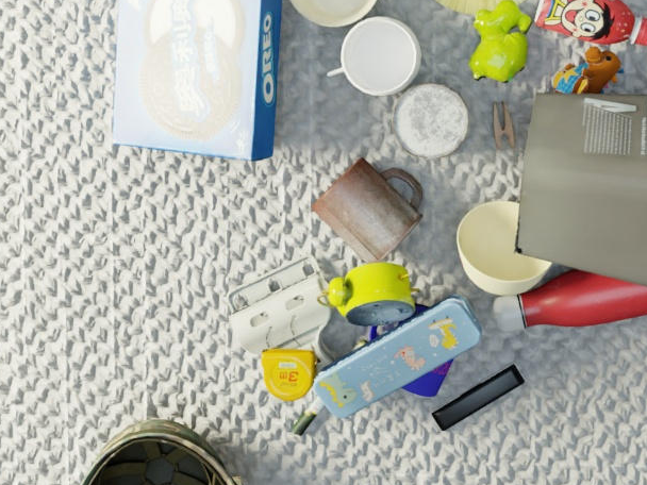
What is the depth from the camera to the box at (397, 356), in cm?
112.3
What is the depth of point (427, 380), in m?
1.15
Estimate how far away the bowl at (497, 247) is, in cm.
117.0
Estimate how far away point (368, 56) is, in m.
1.13
